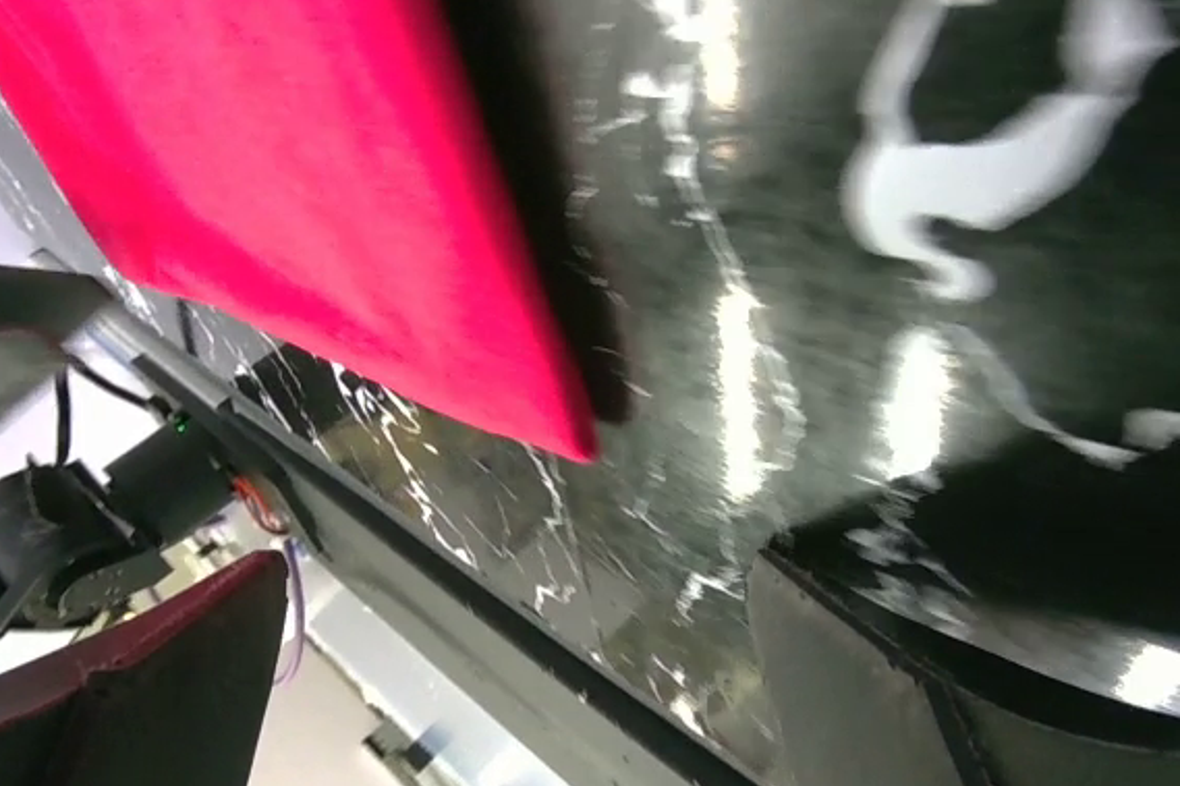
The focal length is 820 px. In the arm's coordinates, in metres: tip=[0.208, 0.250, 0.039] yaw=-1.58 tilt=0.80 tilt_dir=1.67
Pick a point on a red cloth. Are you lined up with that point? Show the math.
Red cloth: pixel (256, 123)
Where the gripper would land if it went straight down: (634, 464)
Gap right in the picture ≈ -0.088 m
Gap up in the picture ≈ 0.043 m
Picture right, in the arm's axes = (cos(yaw), sin(yaw)) = (cos(-1.58), sin(-1.58)) = (-0.009, -1.000)
Picture up, in the arm's axes = (-sin(yaw), cos(yaw)) = (1.000, -0.009)
Move = gap right × picture right + gap up × picture up = -0.088 × (-0.009, -1.000) + 0.043 × (1.000, -0.009) = (0.044, 0.088) m
Goal = tip + move = (0.208, 0.250) + (0.044, 0.088) = (0.252, 0.338) m
Length of the move = √(0.044² + 0.088²) = 0.098 m
Lined up (within 0.02 m)? 0.098 ≥ 0.02, so no
